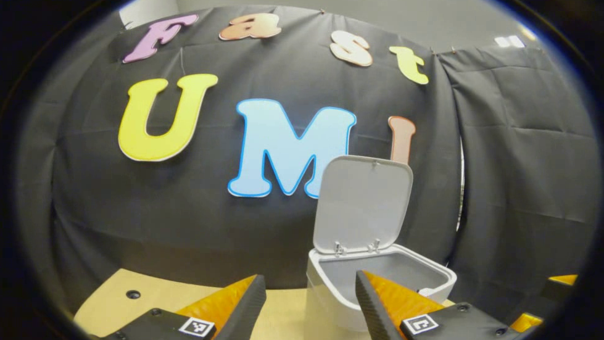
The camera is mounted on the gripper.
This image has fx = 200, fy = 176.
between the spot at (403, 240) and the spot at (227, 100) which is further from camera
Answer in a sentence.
Comparing how far the spot at (403, 240) and the spot at (227, 100) are from the camera, the farther is the spot at (403, 240).
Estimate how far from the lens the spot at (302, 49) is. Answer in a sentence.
The estimated depth of the spot at (302, 49) from the camera is 62.1 cm.
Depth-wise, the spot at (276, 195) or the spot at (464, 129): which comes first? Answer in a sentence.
Of the spot at (276, 195) and the spot at (464, 129), the shallower in depth is the spot at (276, 195).
